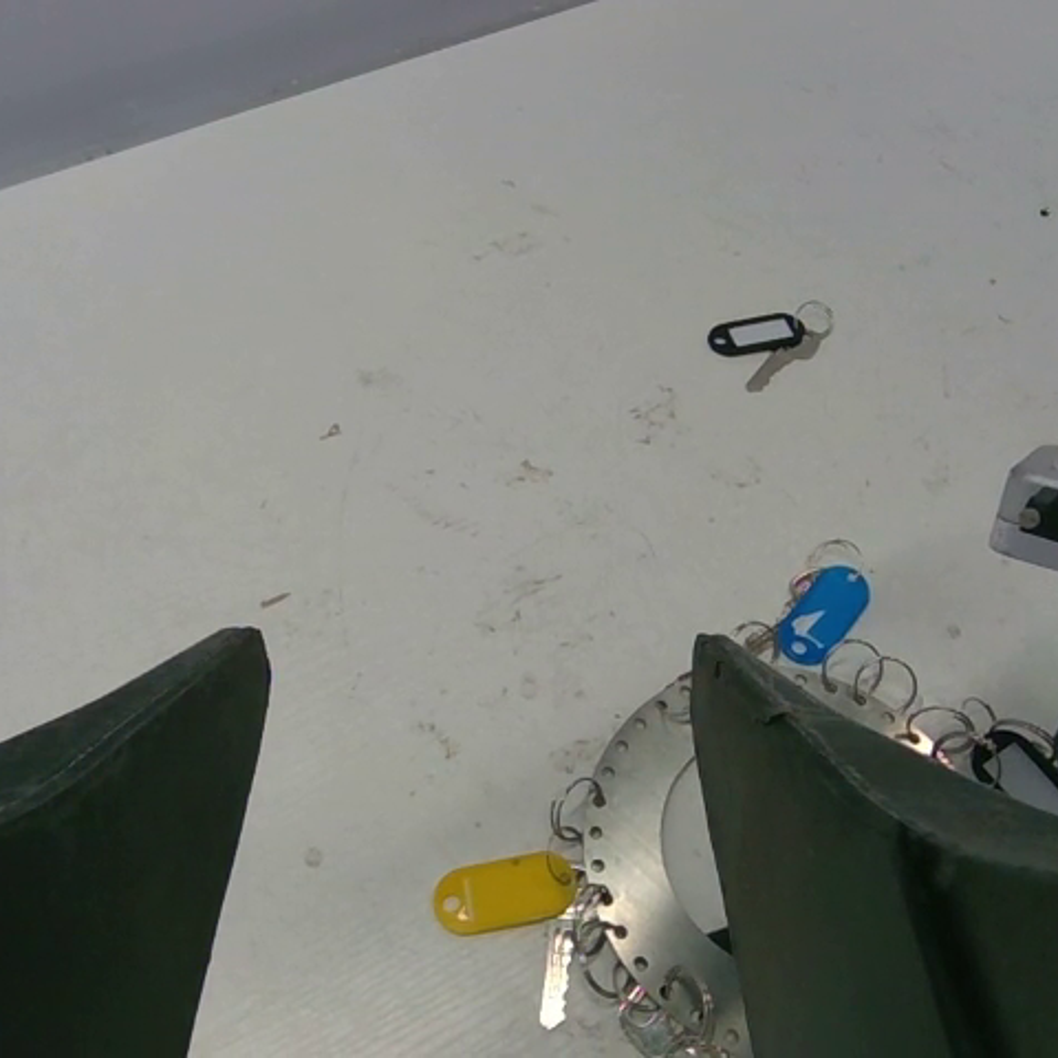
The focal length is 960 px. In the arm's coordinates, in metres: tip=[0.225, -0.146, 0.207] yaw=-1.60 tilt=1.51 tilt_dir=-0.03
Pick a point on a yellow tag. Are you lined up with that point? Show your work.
Yellow tag: pixel (516, 891)
Where the gripper would land if it went straight down: (506, 949)
Gap right in the picture ≈ 0.003 m
Gap up in the picture ≈ 0.019 m
Picture right, in the arm's axes = (cos(yaw), sin(yaw)) = (cos(-1.60), sin(-1.60)) = (-0.029, -1.000)
Picture up, in the arm's axes = (-sin(yaw), cos(yaw)) = (1.000, -0.029)
Move = gap right · picture right + gap up · picture up = 0.003 · (-0.029, -1.000) + 0.019 · (1.000, -0.029) = (0.019, -0.004) m
New position = tip + move = (0.225, -0.146) + (0.019, -0.004) = (0.244, -0.150) m
Distance to move = √(0.019² + (-0.004)²) = 0.019 m
Lined up (within 0.02 m)? 0.019 < 0.02, so yes
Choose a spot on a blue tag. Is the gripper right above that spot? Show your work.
Blue tag: pixel (821, 618)
Where the gripper would land if it went straight down: (506, 949)
Gap right in the picture ≈ 0.123 m
Gap up in the picture ≈ 0.125 m
Picture right, in the arm's axes = (cos(yaw), sin(yaw)) = (cos(-1.60), sin(-1.60)) = (-0.029, -1.000)
Picture up, in the arm's axes = (-sin(yaw), cos(yaw)) = (1.000, -0.029)
Move = gap right · picture right + gap up · picture up = 0.123 · (-0.029, -1.000) + 0.125 · (1.000, -0.029) = (0.121, -0.127) m
New position = tip + move = (0.225, -0.146) + (0.121, -0.127) = (0.346, -0.273) m
Distance to move = √(0.121² + (-0.127)²) = 0.175 m
Lined up (within 0.02 m)? 0.175 ≥ 0.02, so no
